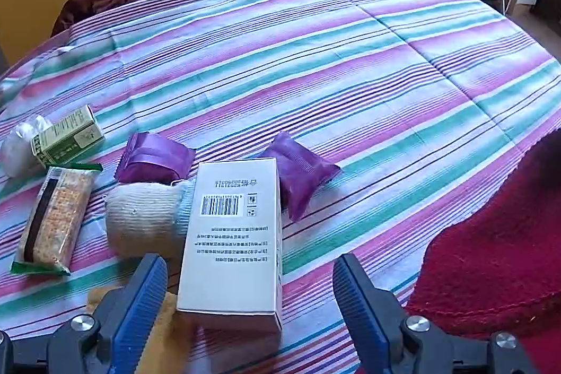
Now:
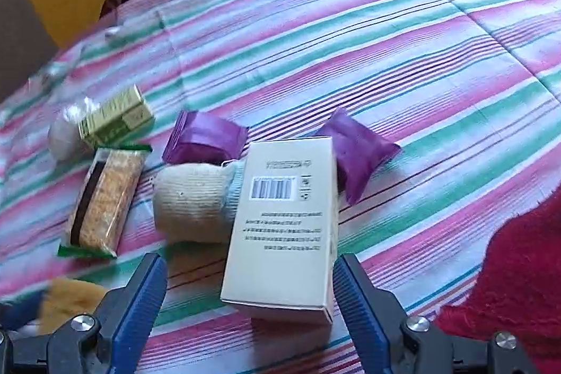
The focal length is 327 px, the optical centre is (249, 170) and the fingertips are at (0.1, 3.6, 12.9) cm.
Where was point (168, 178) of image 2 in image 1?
[121, 196]
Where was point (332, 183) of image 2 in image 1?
[276, 201]
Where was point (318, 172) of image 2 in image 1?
[264, 191]
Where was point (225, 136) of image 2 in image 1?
[174, 157]
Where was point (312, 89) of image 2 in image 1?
[257, 114]
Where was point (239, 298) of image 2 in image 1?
[194, 307]
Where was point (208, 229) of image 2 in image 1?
[160, 244]
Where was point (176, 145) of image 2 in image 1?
[127, 165]
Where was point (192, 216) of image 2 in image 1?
[145, 232]
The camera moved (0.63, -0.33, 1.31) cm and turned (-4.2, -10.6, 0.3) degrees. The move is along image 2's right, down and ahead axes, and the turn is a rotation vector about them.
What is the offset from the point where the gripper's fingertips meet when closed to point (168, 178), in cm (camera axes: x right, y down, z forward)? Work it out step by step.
Match in image 1: (121, 196)
Lens distortion: too large to triangulate
Depth by eye ≈ 21.0 cm
Right of the camera = (x − centre x) × depth ÷ focal length = (168 − 249) × 21.0 ÷ 327 = -5.2 cm
Down from the camera = (y − centre y) × depth ÷ focal length = (178 − 170) × 21.0 ÷ 327 = 0.5 cm
Offset = (right, down, depth) − fingertips = (-5.2, 0.5, 21.0) − (0.1, 3.6, 12.9) = (-5.3, -3.1, 8.1) cm
Would the fingertips close on that exact spot? no
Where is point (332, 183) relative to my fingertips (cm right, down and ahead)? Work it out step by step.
Match in image 1: (276, 201)
Lens distortion: small
With the camera's turn undone = (276, 201) rotated by (4.2, 10.6, -0.3) degrees = (338, 177)
Disparity in x = 338 − 332 = 6 px, too small to triangulate
Depth by eye ≈ 16.6 cm
Right of the camera = (x − centre x) × depth ÷ focal length = (332 − 249) × 16.6 ÷ 327 = 4.2 cm
Down from the camera = (y − centre y) × depth ÷ focal length = (183 − 170) × 16.6 ÷ 327 = 0.7 cm
Offset = (right, down, depth) − fingertips = (4.2, 0.7, 16.6) − (0.1, 3.6, 12.9) = (4.1, -2.9, 3.7) cm
Would the fingertips close on that exact spot? no
